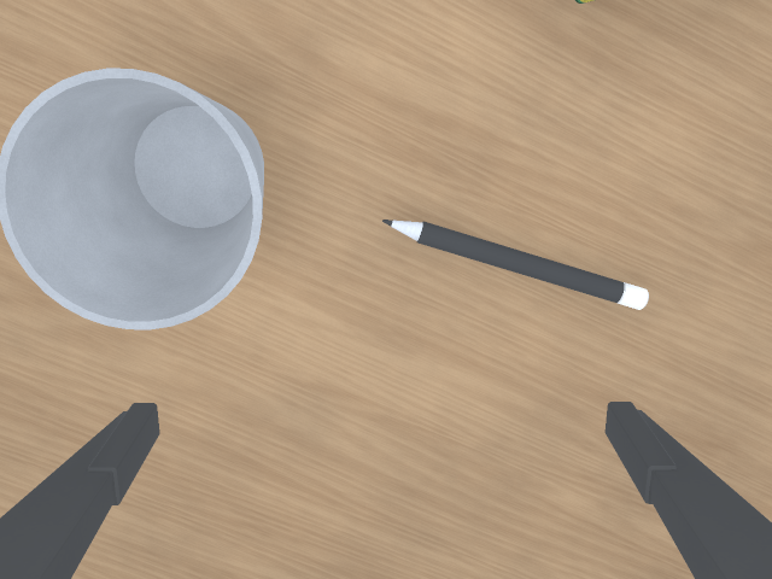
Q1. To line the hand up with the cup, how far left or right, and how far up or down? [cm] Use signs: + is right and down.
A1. -11, -1

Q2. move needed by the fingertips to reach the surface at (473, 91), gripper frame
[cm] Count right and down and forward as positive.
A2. +4, -6, +20

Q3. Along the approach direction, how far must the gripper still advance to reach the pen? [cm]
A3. 19

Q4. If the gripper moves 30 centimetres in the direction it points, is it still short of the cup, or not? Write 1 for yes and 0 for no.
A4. 0

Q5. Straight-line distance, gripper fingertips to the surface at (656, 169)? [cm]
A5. 24

